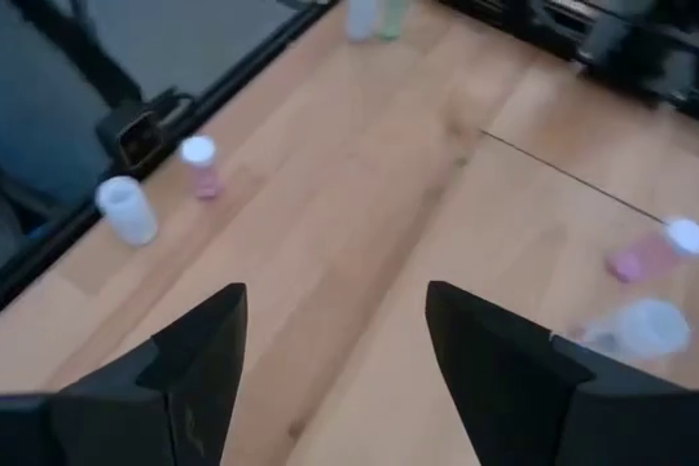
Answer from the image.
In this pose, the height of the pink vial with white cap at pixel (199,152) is 6.3 cm.
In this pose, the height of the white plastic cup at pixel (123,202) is 6.3 cm.
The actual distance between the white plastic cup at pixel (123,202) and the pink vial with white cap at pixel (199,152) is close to 7.2 cm.
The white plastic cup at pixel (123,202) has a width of 3.4 cm.
